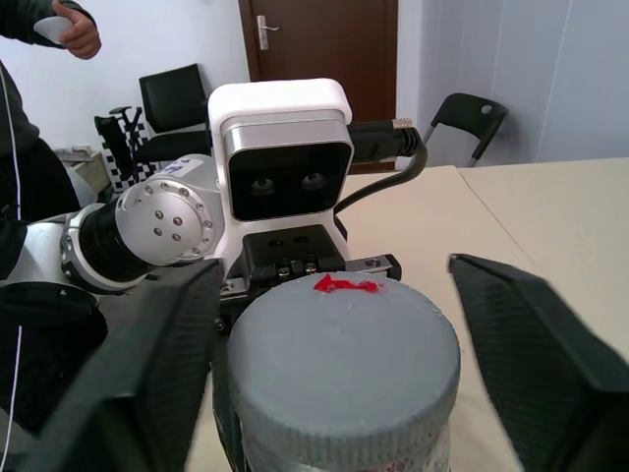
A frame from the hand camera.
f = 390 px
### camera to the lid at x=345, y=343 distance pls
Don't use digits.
eighty-one millimetres

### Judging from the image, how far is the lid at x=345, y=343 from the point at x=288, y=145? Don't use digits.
sixty-nine millimetres

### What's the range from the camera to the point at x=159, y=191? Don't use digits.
two hundred thirty millimetres

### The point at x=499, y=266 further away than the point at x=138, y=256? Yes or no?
no

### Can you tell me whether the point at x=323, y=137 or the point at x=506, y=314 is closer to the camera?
the point at x=506, y=314

